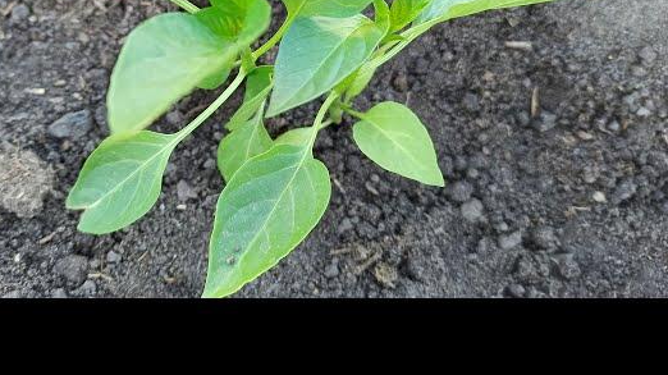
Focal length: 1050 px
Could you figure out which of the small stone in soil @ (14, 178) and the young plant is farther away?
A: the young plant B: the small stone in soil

B

